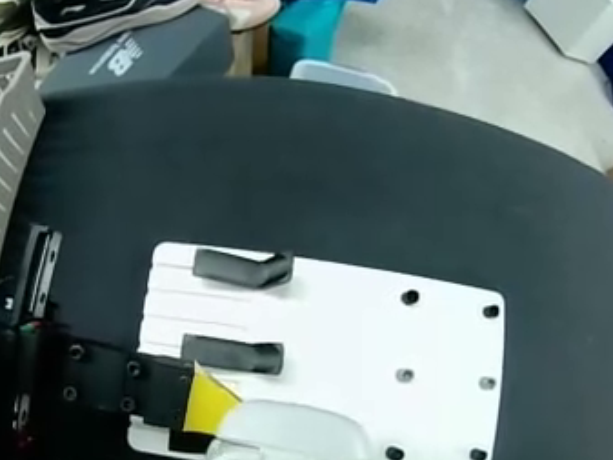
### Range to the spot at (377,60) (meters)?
1.483 meters.

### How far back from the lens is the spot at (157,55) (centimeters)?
53.2 centimeters.

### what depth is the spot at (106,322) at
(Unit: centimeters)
26.0 centimeters.

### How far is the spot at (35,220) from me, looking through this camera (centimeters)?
28.4 centimeters.

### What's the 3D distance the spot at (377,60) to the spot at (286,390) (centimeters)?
151.7 centimeters.

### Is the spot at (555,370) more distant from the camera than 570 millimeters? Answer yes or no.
No.

